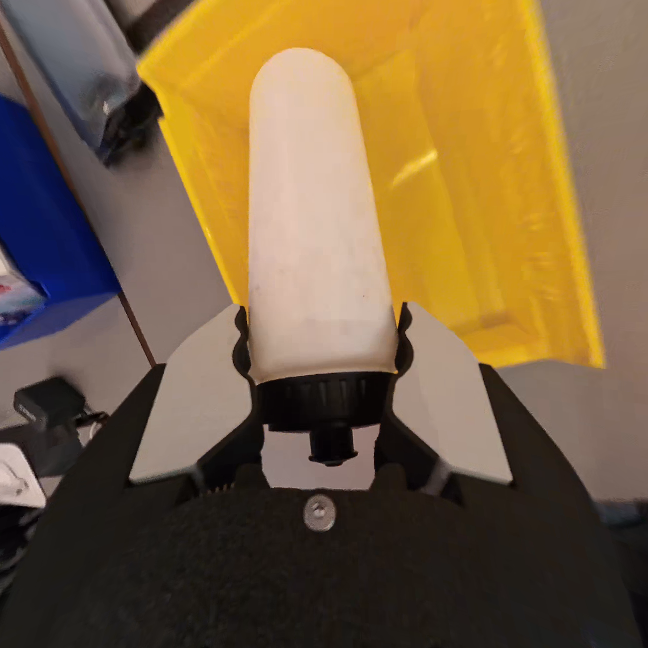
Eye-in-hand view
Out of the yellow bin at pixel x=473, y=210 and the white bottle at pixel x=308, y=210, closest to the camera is the white bottle.
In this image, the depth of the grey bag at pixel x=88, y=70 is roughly twenty-seven centimetres.
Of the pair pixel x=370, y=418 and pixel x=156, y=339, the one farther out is pixel x=156, y=339.
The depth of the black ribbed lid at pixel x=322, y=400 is ten centimetres.
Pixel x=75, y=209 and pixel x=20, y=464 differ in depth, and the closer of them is pixel x=75, y=209.
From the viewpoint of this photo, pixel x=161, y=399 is eight centimetres away.
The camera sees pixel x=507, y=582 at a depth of four centimetres.
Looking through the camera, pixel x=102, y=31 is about twenty-six centimetres away.
